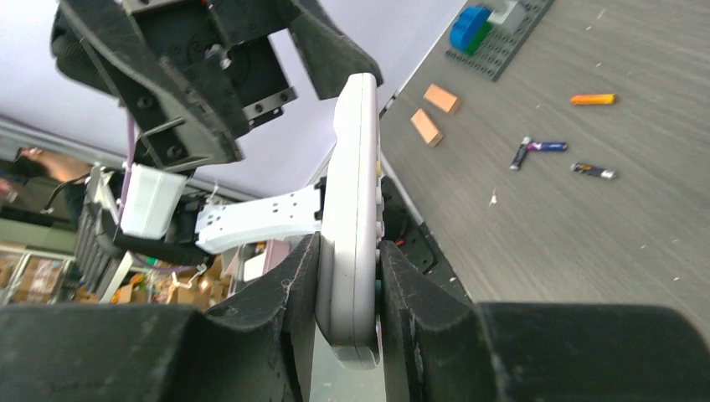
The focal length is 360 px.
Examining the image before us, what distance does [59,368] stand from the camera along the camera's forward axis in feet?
0.099

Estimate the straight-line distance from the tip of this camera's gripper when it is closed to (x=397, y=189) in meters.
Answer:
0.468

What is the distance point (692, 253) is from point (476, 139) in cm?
27.3

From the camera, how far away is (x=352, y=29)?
664 mm

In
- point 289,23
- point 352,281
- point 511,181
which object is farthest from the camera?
point 511,181

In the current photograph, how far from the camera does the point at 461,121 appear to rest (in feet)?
1.778

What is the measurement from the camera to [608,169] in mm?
364

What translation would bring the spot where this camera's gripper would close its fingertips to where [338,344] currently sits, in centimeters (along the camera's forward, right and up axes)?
(-4.2, -0.2, -2.5)

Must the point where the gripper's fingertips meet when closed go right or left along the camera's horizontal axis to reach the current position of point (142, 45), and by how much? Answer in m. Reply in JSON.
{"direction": "left", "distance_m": 0.100}

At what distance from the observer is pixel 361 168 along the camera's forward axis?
138 millimetres

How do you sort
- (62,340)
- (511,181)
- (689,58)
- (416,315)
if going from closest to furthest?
(62,340)
(416,315)
(689,58)
(511,181)

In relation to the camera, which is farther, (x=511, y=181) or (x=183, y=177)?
(x=511, y=181)

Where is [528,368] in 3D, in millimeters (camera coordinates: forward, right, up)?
(31, 15, -14)

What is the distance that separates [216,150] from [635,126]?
0.394 meters

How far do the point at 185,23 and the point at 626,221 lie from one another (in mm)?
399

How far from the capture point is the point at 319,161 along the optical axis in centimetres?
84.7

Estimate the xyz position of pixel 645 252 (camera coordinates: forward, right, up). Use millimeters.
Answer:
(320, 258, -45)

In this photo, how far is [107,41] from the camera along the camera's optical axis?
16.8cm

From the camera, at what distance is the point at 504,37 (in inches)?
19.97

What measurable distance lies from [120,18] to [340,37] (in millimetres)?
108

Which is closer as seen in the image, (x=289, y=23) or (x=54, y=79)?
(x=289, y=23)

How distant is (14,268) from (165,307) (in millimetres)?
4458

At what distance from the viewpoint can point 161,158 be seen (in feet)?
0.659

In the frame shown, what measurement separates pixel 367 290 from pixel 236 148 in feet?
0.290

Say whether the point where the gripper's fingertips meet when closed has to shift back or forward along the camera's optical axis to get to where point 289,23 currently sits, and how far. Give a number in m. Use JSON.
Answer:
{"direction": "forward", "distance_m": 0.072}

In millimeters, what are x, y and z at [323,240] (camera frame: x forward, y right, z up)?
(123, -11, -13)

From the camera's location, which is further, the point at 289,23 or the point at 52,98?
the point at 52,98
